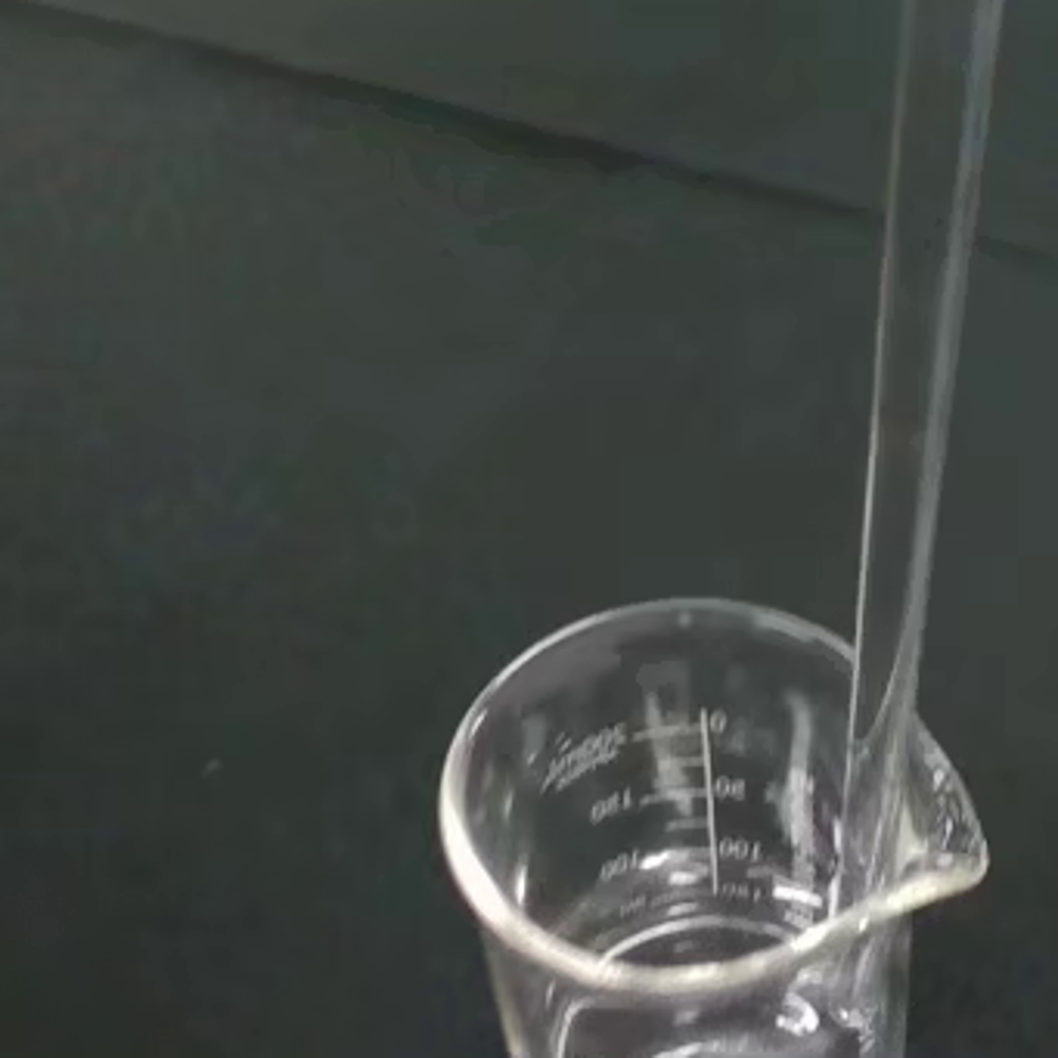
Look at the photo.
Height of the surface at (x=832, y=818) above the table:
5.7 centimeters
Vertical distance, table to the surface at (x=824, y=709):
8.2 centimeters
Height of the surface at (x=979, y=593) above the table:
0.0 centimeters
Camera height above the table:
30.1 centimeters
